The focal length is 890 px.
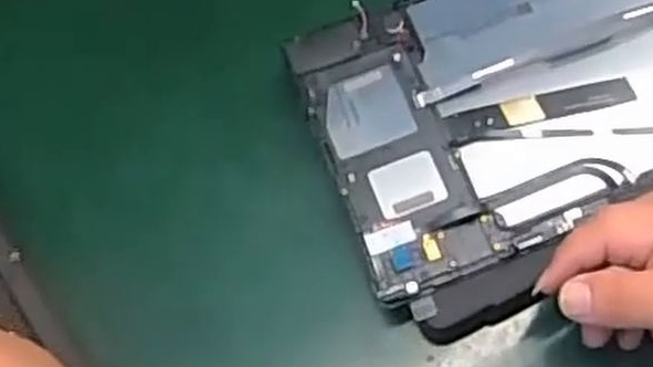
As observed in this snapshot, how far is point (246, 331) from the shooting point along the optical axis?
1.416 ft

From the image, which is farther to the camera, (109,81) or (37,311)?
(109,81)

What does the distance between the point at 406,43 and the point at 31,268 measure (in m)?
0.21

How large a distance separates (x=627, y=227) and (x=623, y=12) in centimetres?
13.3

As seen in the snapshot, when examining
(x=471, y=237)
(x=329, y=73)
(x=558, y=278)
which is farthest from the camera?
(x=329, y=73)

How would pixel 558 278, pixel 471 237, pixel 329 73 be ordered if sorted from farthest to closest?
pixel 329 73, pixel 471 237, pixel 558 278

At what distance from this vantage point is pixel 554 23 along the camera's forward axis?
0.44 m

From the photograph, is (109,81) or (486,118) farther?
(109,81)

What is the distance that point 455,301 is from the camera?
395mm

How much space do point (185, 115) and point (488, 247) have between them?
179mm

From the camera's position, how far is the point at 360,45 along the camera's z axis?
0.45m

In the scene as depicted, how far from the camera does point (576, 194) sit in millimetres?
397

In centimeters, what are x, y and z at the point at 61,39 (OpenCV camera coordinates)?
(-14.2, -7.8, 50.0)

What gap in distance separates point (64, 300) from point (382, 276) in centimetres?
15.1

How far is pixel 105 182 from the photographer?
46.0 centimetres

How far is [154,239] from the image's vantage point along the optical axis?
17.67 inches

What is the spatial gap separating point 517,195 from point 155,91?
0.664ft

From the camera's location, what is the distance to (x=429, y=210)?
0.41 m

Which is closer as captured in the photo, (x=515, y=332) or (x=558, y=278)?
(x=558, y=278)

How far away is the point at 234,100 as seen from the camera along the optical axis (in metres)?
0.48

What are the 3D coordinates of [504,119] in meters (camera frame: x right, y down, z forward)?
(0.086, -0.031, 0.424)

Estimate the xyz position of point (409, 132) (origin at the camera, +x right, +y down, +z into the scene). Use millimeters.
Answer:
(40, -25, 429)
